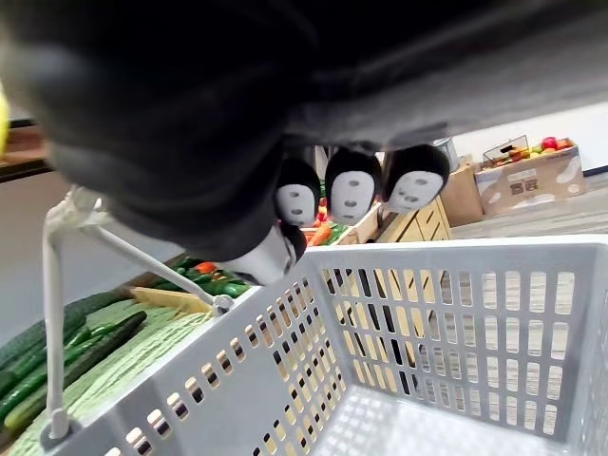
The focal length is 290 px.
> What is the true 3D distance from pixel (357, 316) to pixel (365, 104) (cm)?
28.3 cm
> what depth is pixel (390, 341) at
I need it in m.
0.301 m
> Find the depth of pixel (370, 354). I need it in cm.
32.4 cm
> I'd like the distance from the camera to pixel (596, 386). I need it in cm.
18.5 cm
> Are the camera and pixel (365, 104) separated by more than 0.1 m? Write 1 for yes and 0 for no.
0
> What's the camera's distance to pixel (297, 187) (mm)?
89 mm
